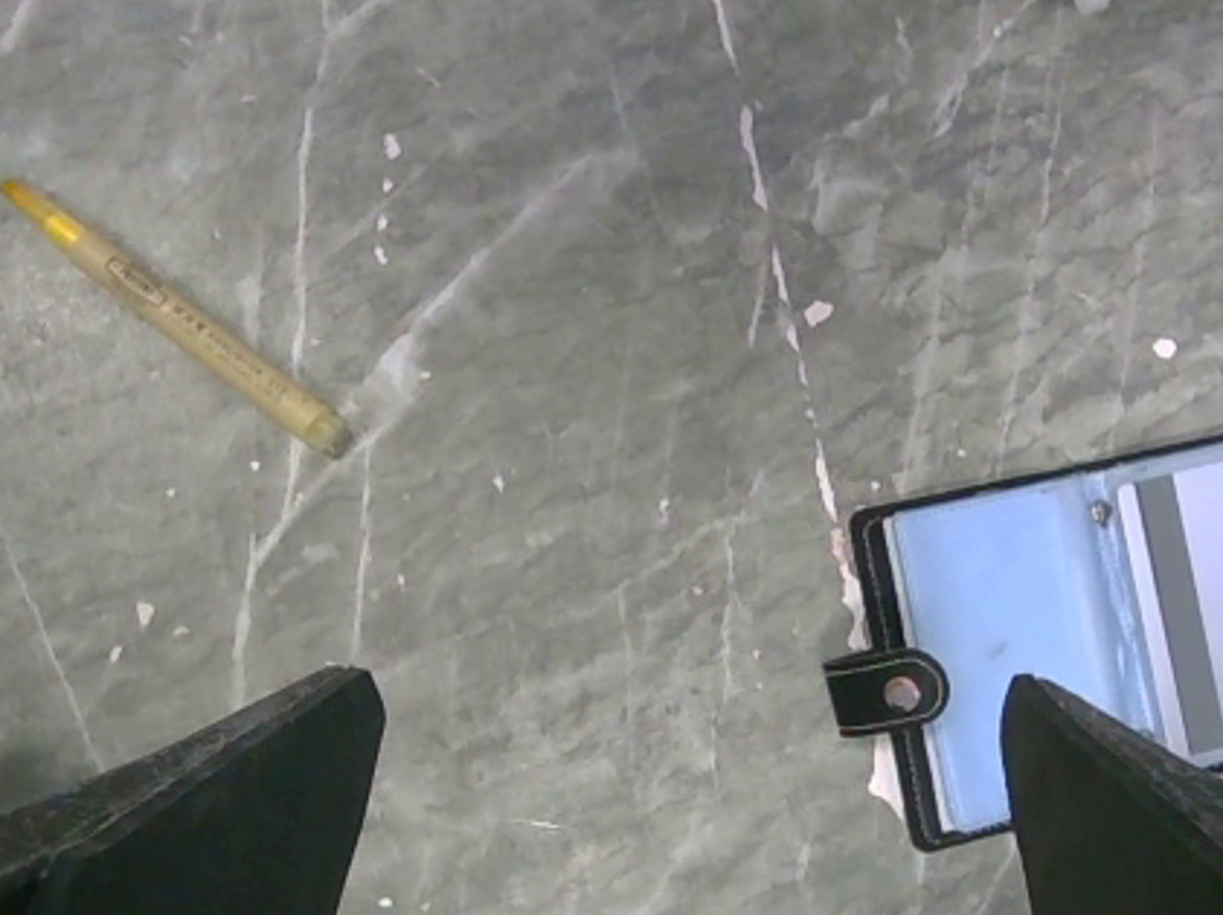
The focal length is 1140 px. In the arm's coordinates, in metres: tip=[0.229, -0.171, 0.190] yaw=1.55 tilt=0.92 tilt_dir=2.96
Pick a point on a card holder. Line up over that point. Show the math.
Card holder: at (1163, 582)
Where the gripper would land: (620, 649)
Offset right in the image ~ 0.165 m
Offset up in the image ~ 0.019 m
Image right, in the arm's axes = (cos(yaw), sin(yaw)) = (cos(1.55), sin(1.55)) = (0.021, 1.000)
Image up, in the arm's axes = (-sin(yaw), cos(yaw)) = (-1.000, 0.021)
Move = offset right * image right + offset up * image up = 0.165 * (0.021, 1.000) + 0.019 * (-1.000, 0.021) = (-0.016, 0.165) m
New position = tip + move = (0.229, -0.171) + (-0.016, 0.165) = (0.213, -0.006) m
Length of the move = sqrt((-0.016)**2 + 0.165**2) = 0.166 m
Lined up before moving (within 0.02 m)? 0.166 >= 0.02, so no
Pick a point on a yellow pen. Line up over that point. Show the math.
Yellow pen: at (91, 251)
Where the gripper would land: (620, 649)
Offset right in the image ~ -0.139 m
Offset up in the image ~ 0.105 m
Image right, in the arm's axes = (cos(yaw), sin(yaw)) = (cos(1.55), sin(1.55)) = (0.021, 1.000)
Image up, in the arm's axes = (-sin(yaw), cos(yaw)) = (-1.000, 0.021)
Move = offset right * image right + offset up * image up = -0.139 * (0.021, 1.000) + 0.105 * (-1.000, 0.021) = (-0.108, -0.137) m
New position = tip + move = (0.229, -0.171) + (-0.108, -0.137) = (0.121, -0.308) m
Length of the move = sqrt((-0.108)**2 + (-0.137)**2) = 0.174 m
Lined up before moving (within 0.02 m)? 0.174 >= 0.02, so no
